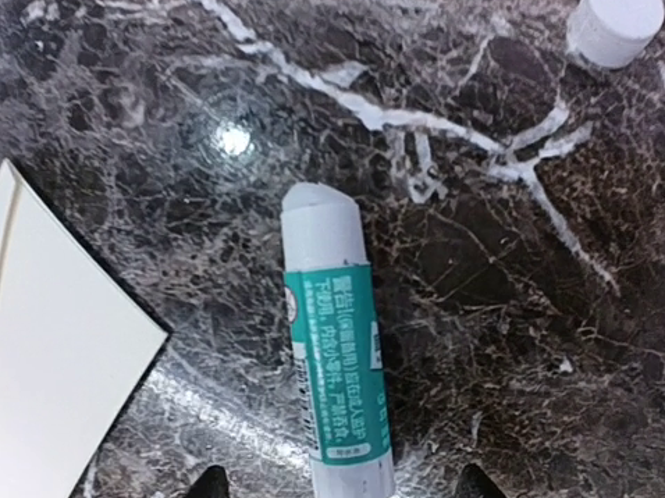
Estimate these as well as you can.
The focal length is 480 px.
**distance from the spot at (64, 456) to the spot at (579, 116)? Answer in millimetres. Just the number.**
222

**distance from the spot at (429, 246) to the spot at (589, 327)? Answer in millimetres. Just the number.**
53

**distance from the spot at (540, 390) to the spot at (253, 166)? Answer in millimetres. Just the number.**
109

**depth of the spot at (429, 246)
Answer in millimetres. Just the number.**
133

